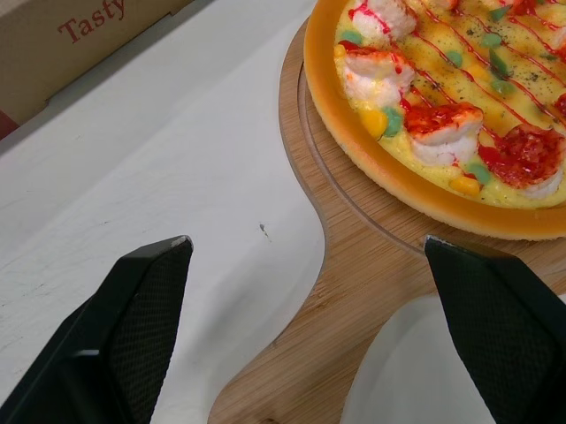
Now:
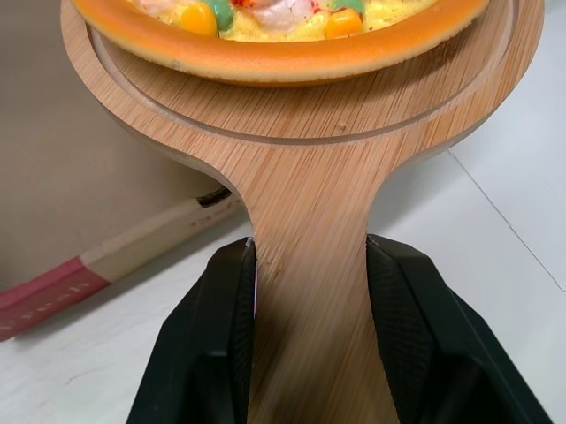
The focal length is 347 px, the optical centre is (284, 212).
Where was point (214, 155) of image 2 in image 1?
moved
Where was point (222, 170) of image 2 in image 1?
moved
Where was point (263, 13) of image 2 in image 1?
moved
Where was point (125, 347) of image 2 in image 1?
[80, 179]
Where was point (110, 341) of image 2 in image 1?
[64, 178]
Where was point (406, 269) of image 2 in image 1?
on the gripper
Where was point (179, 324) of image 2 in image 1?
on the gripper
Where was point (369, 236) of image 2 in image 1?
on the gripper
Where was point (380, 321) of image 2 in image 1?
on the gripper
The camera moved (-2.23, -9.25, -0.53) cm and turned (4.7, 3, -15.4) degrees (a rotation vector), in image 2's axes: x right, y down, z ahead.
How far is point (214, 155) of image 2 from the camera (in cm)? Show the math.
Match in image 1: it moved, so can't triangulate
Estimated depth ~ 10.7 cm
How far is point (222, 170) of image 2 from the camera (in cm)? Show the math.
Match in image 1: it moved, so can't triangulate
Estimated depth ~ 10.5 cm
